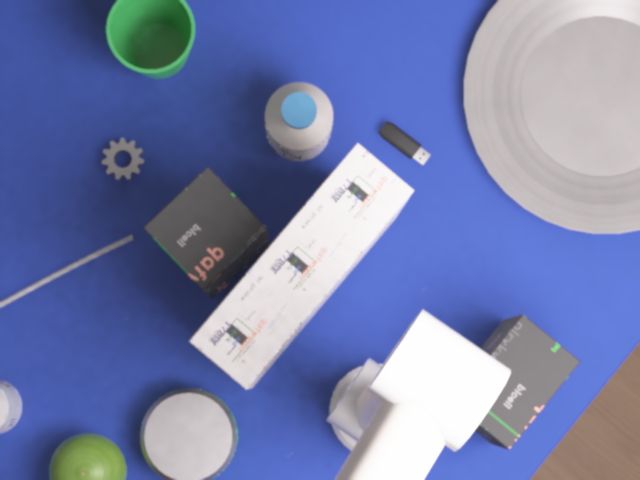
Give me the depth of pixel (395, 406). Answer in centimetres. A rough figure will do. Tell me briefly. The range from the camera to pixel (395, 406) is 129 centimeters.
is the camera less than 80 centimeters away from the bottle at (298, 121) Nope
What's the range from the camera to the cup at (151, 35)? Answer in centimetres. A rough figure will do. Answer in a sentence. Judging by eye, the cup at (151, 35) is 183 centimeters from the camera.
